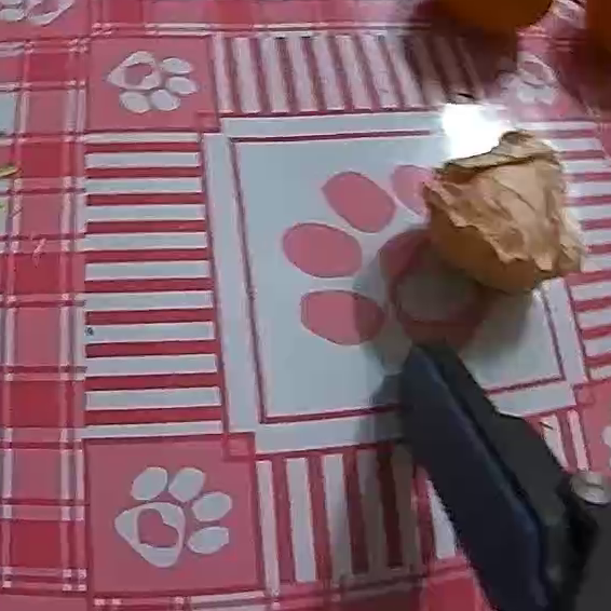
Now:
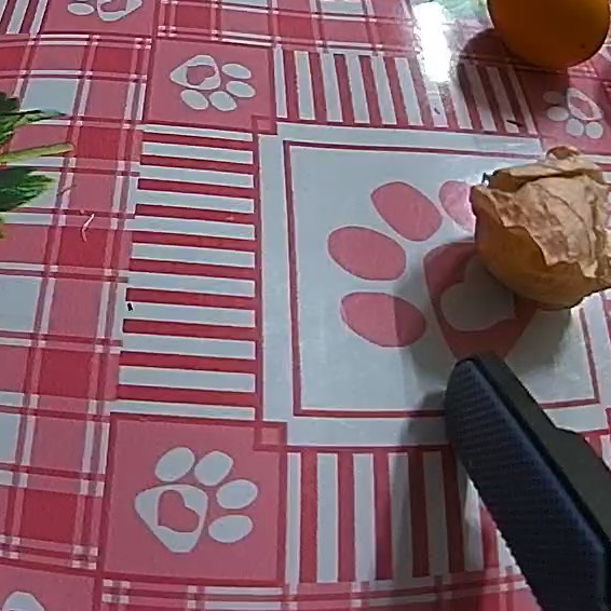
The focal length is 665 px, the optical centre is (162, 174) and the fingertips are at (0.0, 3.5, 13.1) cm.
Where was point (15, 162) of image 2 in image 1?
out of view
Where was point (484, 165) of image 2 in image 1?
[436, 148]
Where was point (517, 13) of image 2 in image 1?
out of view
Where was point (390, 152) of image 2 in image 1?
[339, 140]
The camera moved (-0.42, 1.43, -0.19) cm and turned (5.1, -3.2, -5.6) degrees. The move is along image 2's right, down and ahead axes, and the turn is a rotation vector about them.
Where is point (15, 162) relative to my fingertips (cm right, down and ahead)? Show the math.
Same point in image 1: out of view, so can't triangulate
Estimated depth ~ 14.3 cm
Right of the camera = (x - centre x) * depth / focal length = (15 - 162) * 14.3 / 665 = -3.2 cm
Down from the camera = (y - centre y) * depth / focal length = (162 - 174) * 14.3 / 665 = -0.3 cm
Offset = (right, down, depth) - fingertips = (-3.2, -0.3, 14.3) - (0.0, 3.5, 13.1) = (-3.2, -3.8, 1.2) cm
Between the fingers? no
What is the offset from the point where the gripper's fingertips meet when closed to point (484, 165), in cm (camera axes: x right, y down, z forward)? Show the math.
Same point in image 1: (436, 148)
Lens distortion: large, but it mostly cancels out here
With the camera's turn undone = (436, 148) rotated by (-5.1, 3.2, 5.6) degrees = (480, 237)
Parallax in y = 237 - 165 = 72 px
Pixels from centre = 237 - 174 = 63 px
Depth = (focal length * move down - pixels from centre * move ahead) / parallax = (665 * 1.43 - 63 * (-0.19)) / 72 = (950.95 - (-11.97)) / 72 = 962.92 / 72 = 13.4 cm
Right of the camera ~ 7.1 cm
Down from the camera ~ -0.2 cm
Offset = (right, down, depth) - fingertips = (7.1, -0.2, 13.4) - (0.0, 3.5, 13.1) = (7.1, -3.7, 0.3) cm
Between the fingers? no
